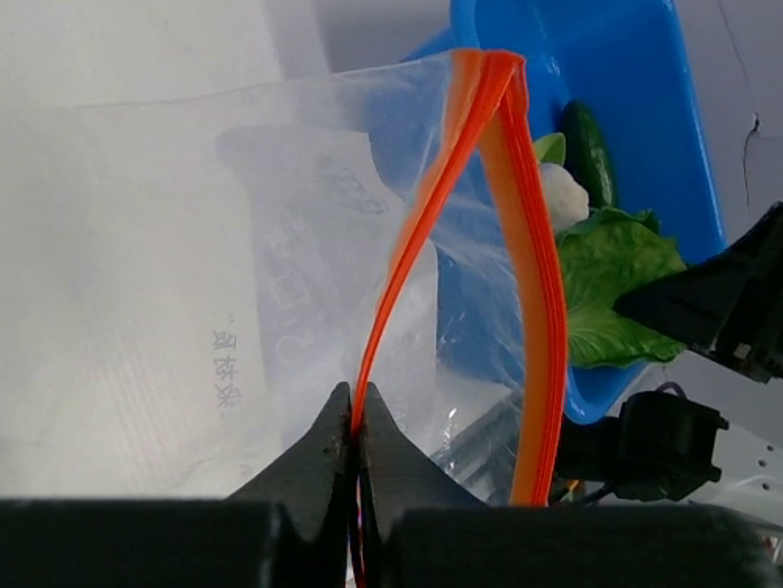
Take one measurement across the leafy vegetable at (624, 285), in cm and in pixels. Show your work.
True size ≈ 11.2 cm
Edge pixels: (616, 210), (633, 362)
Size in pixels = √((633 − 616)² + (362 − 210)²) = 153 px
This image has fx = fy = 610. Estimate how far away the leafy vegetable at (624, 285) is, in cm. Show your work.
Distance = focal length × true size / size in pixels = 610 × 11.2 / 153 = 44.7 cm
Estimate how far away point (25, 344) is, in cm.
29.7
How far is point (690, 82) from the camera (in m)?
0.626
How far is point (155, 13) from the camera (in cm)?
36.1
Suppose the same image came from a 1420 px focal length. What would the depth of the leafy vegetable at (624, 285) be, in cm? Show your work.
Distance = focal length × true size / size in pixels = 1420 × 11.2 / 153 = 103.9 cm
